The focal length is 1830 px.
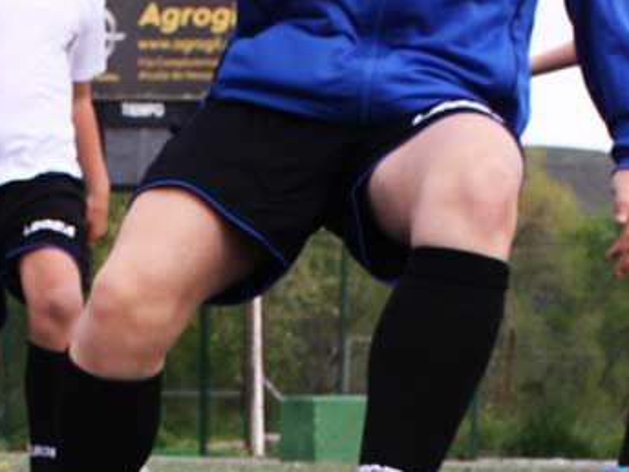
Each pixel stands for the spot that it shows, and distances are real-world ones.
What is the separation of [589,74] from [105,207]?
303 cm

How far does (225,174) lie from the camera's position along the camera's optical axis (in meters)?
2.89

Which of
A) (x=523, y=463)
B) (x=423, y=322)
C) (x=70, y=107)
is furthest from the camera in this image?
(x=523, y=463)

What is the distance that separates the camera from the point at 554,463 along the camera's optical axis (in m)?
18.1

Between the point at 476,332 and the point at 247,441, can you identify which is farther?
the point at 247,441

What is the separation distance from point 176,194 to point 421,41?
0.47m

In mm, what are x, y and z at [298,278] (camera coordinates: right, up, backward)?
(-223, -611, -26077)

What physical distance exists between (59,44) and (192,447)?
15.5 meters

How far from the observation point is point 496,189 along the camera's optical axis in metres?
2.78

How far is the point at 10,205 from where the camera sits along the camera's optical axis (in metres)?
5.21

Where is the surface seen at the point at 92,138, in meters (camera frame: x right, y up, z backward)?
(-0.71, 0.32, -5.85)

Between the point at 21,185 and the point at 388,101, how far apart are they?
2.50 meters

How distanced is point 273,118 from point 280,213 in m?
0.16

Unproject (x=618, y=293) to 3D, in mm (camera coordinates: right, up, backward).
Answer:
(3331, -631, -20408)

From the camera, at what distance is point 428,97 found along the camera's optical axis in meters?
2.92

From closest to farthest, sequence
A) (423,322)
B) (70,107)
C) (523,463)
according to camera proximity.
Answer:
(423,322) → (70,107) → (523,463)

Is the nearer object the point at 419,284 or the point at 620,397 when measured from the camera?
the point at 419,284

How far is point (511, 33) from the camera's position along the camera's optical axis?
3107mm

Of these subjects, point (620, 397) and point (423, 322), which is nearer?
point (423, 322)

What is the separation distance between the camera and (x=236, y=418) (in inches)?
861

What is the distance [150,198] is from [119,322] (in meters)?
0.21

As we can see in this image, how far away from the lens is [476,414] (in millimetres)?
19081

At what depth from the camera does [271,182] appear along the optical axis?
9.49 ft
